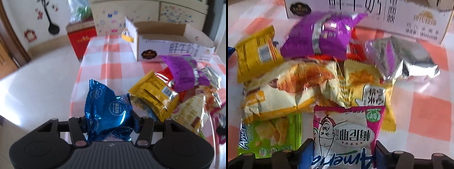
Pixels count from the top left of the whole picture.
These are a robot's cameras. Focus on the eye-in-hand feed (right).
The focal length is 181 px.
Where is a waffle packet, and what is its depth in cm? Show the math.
Position in the image: (369, 86)
Opposite edges: (348, 97), (391, 94)
Apparent span = √((391 − 348)² + (97 − 94)²) = 43 px
True span ≈ 4.8 cm
Distance from the camera = focal length × true span / apparent span = 181 × 4.8 / 43 = 20.2 cm
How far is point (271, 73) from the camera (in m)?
0.18
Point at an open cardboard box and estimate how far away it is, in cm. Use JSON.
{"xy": [372, 6], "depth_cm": 24.5}
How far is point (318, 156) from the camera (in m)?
0.14
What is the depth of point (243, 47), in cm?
22.2
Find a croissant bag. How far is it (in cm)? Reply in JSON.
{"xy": [289, 86], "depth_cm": 17.3}
